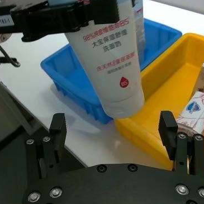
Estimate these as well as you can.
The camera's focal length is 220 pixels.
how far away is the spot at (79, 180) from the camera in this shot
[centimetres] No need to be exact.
Its depth is about 12 cm.
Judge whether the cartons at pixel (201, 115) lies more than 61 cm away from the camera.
no
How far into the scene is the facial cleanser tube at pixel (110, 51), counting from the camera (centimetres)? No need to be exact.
Looks like 20 cm.
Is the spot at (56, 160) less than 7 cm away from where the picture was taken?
no
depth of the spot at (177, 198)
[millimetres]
104 mm, roughly.
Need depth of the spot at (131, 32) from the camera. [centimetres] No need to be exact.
Depth: 20 cm.
